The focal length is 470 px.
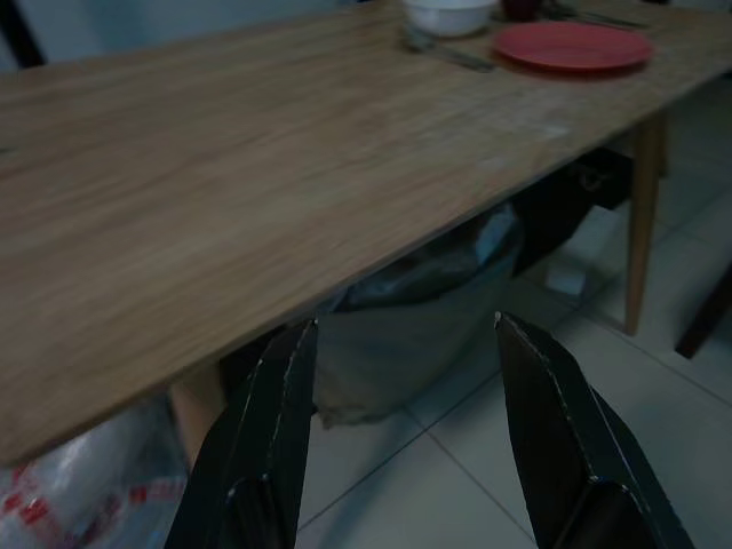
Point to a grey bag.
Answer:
(424, 309)

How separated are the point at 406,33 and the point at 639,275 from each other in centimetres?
67.4

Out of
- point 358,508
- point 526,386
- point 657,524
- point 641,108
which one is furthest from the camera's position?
point 358,508

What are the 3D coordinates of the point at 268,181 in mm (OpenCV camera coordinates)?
(-83, -70, 371)

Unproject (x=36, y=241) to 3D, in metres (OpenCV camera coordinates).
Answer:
(-0.233, -0.019, 0.321)

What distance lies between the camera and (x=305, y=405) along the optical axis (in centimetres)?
9.3

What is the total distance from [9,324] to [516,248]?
77.1cm

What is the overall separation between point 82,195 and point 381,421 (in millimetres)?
734

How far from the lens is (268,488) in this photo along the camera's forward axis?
0.218 feet

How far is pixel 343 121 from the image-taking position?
45.6cm

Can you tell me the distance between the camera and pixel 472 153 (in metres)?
0.396

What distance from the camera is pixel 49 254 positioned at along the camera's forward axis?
308mm

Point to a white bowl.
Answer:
(448,15)

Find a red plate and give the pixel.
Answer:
(572, 47)

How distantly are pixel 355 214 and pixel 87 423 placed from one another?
0.199m

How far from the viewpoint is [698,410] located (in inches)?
36.63

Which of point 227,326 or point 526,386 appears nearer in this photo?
point 526,386

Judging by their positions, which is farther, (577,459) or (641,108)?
(641,108)

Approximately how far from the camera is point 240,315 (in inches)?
10.16

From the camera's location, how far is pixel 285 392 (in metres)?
0.080
